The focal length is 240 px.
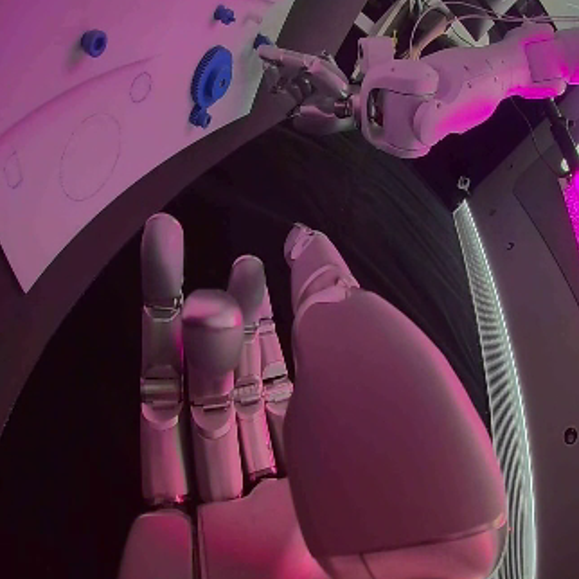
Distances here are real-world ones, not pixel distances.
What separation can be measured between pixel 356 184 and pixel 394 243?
389mm

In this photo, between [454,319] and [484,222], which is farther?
[484,222]

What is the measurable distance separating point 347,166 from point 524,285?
1.504 meters

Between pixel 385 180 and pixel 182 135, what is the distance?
5.950 feet

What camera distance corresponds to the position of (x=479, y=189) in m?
2.289

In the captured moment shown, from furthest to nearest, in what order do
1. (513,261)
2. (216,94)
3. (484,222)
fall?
(484,222)
(513,261)
(216,94)

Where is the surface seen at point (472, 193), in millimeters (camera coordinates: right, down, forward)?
(2170, -1027, 2376)

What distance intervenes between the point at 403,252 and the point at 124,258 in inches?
56.88

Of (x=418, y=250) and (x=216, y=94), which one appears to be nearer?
(x=216, y=94)

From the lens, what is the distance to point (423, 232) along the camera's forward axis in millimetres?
1706

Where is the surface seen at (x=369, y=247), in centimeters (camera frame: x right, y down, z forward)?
(41.4, -18.4, 122.5)

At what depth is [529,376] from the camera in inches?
38.82

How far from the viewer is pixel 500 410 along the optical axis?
3.468ft

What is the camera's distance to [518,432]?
0.892 m

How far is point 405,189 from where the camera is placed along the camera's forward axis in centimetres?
192.8

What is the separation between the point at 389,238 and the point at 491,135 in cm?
211.2

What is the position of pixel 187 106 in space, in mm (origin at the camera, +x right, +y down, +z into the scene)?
(-121, -172, 249)

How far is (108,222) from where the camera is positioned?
9.28 inches

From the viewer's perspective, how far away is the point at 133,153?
0.700ft

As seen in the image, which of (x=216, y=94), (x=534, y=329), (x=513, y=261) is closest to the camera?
(x=216, y=94)

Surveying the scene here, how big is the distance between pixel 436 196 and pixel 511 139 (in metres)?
1.140

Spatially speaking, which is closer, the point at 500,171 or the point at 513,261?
the point at 513,261

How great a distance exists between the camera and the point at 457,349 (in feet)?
4.127
